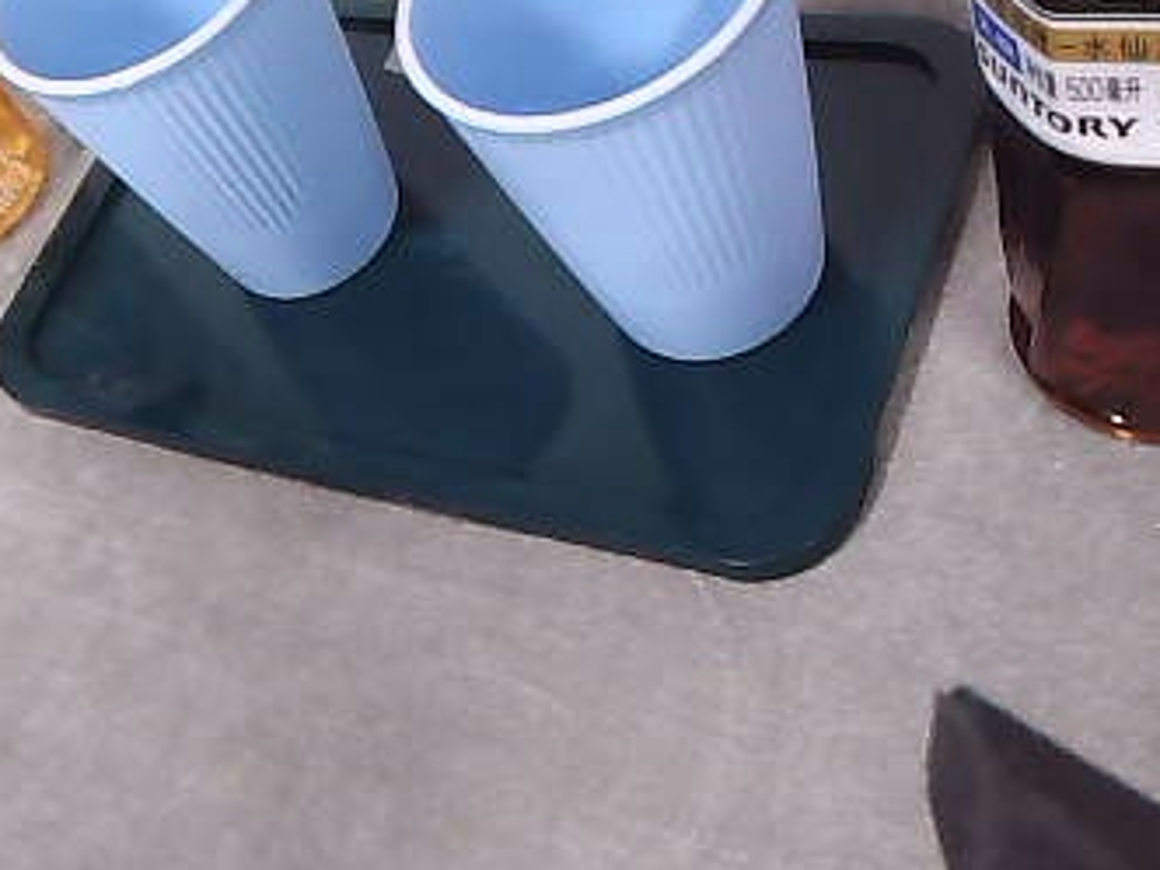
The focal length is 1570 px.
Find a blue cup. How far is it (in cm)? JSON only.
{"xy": [158, 8], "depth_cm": 42.3}
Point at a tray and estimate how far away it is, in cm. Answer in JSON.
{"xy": [455, 382], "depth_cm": 41.3}
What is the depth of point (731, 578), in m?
0.360
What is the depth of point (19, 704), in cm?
41.3
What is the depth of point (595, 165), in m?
0.313
